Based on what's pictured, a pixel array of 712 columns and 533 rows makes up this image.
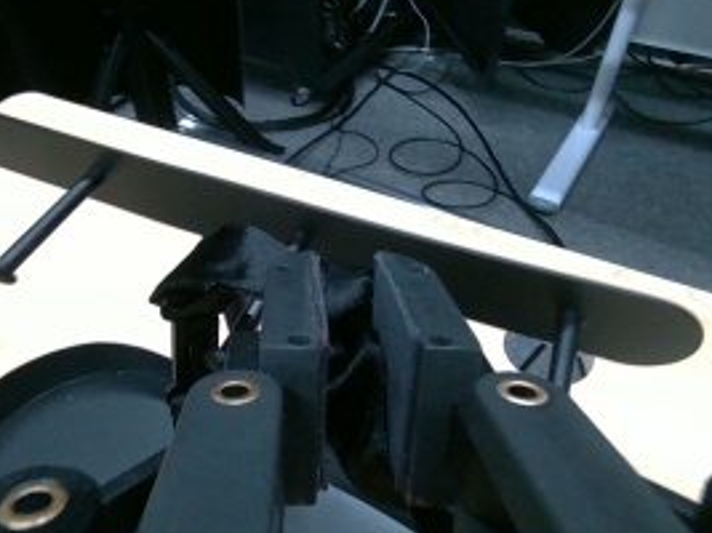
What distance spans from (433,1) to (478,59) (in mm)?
284

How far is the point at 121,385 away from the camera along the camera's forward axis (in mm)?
324

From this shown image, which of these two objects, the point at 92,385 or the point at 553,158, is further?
the point at 553,158

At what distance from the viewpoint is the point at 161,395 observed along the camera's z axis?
1.043 feet

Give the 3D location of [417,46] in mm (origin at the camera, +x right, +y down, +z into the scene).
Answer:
(188, -690, 1864)

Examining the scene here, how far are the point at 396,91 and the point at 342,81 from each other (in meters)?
0.168

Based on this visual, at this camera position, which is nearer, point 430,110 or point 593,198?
point 593,198

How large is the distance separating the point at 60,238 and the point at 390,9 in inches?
63.75

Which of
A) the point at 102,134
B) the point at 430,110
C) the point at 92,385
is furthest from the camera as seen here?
the point at 430,110

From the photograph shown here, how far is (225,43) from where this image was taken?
147.2 centimetres

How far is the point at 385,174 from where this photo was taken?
1.486 meters

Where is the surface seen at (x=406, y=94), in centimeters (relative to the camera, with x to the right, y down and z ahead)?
(14.3, -50.0, 172.5)

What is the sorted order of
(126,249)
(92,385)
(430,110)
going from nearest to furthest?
(92,385) < (126,249) < (430,110)

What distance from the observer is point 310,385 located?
0.250ft

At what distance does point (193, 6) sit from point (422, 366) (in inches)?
60.84

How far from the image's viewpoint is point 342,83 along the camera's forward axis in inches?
67.19

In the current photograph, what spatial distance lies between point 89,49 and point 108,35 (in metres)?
0.062

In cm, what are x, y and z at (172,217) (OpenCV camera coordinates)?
(-5.3, -1.4, 16.4)

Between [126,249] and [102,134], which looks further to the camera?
[102,134]

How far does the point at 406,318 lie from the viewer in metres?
0.084

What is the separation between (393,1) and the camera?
1.798m

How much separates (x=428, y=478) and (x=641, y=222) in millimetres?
1423

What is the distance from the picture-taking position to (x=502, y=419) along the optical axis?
0.066m
